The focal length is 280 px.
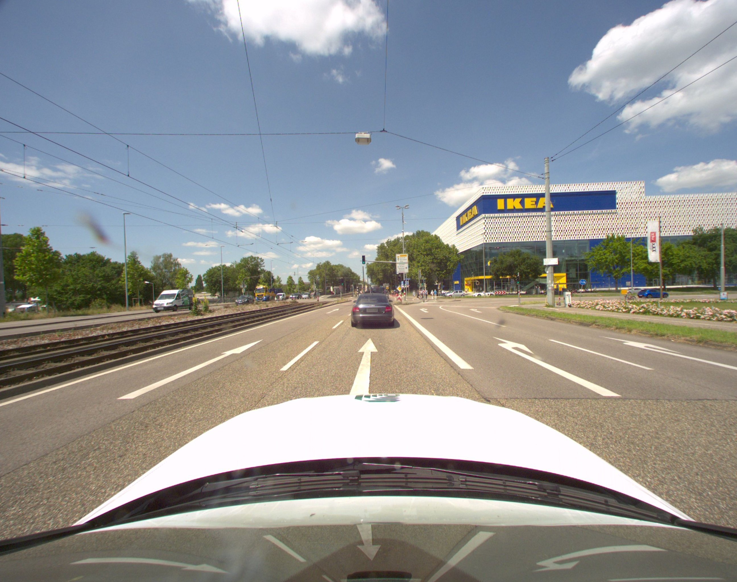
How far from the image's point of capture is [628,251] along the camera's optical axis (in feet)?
211

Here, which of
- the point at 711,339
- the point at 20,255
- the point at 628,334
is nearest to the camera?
the point at 711,339

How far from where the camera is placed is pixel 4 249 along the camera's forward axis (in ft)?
70.7

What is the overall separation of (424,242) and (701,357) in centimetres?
7477

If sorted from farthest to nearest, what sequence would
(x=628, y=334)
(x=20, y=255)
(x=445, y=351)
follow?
(x=20, y=255) → (x=628, y=334) → (x=445, y=351)

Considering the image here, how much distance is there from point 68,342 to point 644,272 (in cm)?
9858

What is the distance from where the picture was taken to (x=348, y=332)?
33.0ft

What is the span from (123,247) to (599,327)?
46943 mm

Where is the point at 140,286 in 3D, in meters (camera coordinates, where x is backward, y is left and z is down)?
(-38.23, 32.40, -0.47)

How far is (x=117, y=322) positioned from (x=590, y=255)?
8972 cm

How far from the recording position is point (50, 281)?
25.8m

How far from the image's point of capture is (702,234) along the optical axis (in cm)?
6740

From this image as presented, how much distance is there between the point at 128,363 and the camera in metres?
6.11

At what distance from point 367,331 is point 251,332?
14.5 ft

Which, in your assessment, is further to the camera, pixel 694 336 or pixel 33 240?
pixel 33 240

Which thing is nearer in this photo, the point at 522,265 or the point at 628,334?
the point at 628,334

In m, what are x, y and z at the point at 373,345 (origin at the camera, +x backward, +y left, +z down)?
(-7.63, 0.01, 1.54)

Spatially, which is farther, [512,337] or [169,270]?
[169,270]

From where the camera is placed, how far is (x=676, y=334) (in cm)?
811

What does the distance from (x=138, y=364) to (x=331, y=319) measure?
9.26m

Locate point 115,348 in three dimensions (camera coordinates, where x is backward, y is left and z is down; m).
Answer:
(-8.95, 8.37, 1.89)

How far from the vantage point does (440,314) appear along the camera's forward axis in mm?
17281

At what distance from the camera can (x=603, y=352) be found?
21.1 ft
